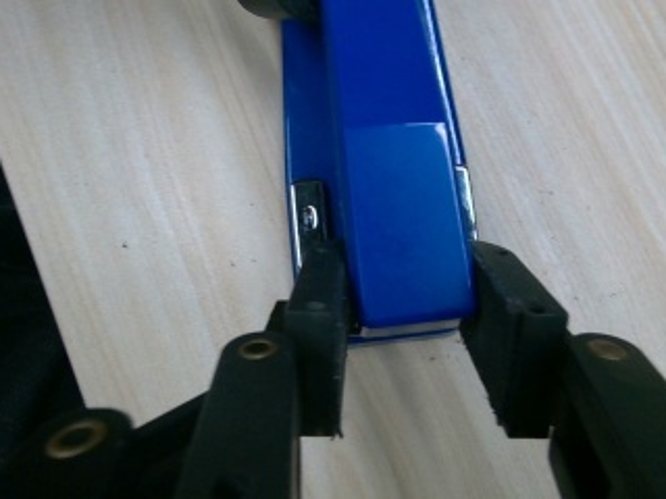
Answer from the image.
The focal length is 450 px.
**Question:** Estimate the distance between the camera and the spot at (313, 181). Roughly is fine. Answer in a sentence.
**Answer:** It's about 129 mm away.

**Question:** Estimate the distance between the camera and the spot at (583, 146). Roughly is fine. Answer in a sentence.
**Answer:** It's about 147 mm away.

**Question:** Estimate the distance between the camera and the spot at (400, 198). Roughly is fine. Answer in a sentence.
**Answer:** It's about 89 mm away.

**Question:** Estimate the distance between the camera and the spot at (375, 215). Roughly is fine. Answer in a sentence.
**Answer:** It's about 89 mm away.

**Question:** Estimate the distance between the camera and the spot at (540, 77). Roughly is fine. Answer in a sentence.
**Answer:** It's about 151 mm away.

